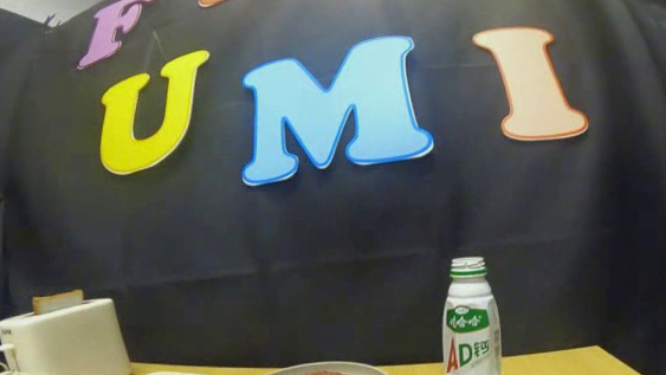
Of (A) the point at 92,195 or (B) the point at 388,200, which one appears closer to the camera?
(B) the point at 388,200

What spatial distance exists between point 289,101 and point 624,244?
664 millimetres

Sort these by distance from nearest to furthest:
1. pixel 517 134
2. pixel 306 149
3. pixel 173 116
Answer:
pixel 517 134, pixel 306 149, pixel 173 116

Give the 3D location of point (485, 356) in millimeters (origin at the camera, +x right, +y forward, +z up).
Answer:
(144, 311, -178)

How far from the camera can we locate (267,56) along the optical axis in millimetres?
770

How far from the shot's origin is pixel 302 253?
25.32 inches

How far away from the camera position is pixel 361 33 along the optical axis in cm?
73.3

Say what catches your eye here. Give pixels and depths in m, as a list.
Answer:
- bottle [471, 342]: 0.317 m

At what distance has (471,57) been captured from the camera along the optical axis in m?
0.665

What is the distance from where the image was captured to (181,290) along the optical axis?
2.238 feet

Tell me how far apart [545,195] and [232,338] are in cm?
61.7

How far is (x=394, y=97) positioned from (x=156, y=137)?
49.6 centimetres

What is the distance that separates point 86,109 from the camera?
2.865 feet

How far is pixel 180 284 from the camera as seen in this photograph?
68.6 cm

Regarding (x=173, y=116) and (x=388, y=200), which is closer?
(x=388, y=200)

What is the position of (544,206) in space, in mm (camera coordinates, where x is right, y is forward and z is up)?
(339, 565, -18)

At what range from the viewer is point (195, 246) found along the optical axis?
27.41 inches

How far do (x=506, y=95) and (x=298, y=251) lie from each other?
481mm
